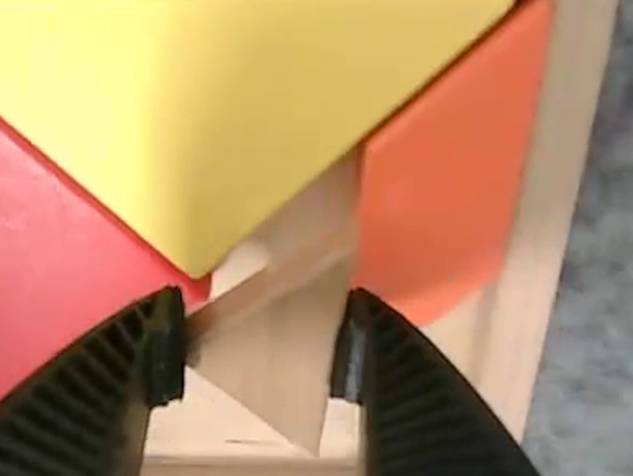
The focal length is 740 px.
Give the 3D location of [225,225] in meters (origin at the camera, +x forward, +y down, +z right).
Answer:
(0.126, -0.002, -0.016)

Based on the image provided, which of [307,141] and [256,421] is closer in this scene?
[307,141]

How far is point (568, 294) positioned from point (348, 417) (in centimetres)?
5.0

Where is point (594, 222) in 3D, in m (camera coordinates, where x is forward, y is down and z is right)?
(0.140, -0.003, 0.050)

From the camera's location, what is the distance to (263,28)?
11.0 centimetres

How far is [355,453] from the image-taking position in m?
0.161

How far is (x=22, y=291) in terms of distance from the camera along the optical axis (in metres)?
0.136

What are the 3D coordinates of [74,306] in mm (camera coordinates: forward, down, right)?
(138, 13, -46)

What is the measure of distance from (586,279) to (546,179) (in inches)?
1.16

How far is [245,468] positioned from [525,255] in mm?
75

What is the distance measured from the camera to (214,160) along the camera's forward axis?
0.120 m

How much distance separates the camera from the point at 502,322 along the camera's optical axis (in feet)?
0.455

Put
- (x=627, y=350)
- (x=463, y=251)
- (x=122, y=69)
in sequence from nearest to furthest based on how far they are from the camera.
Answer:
(x=122, y=69)
(x=463, y=251)
(x=627, y=350)

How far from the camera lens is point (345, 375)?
0.118 meters

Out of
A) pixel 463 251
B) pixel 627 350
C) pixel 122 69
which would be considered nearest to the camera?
pixel 122 69

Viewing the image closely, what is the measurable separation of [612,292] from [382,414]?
0.230 ft

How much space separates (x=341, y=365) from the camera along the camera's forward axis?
4.67 inches

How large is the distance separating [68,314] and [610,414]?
113mm

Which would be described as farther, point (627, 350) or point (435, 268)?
point (627, 350)

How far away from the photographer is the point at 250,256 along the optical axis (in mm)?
137

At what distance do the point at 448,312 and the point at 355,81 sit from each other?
5.1 centimetres

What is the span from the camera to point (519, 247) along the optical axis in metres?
0.132
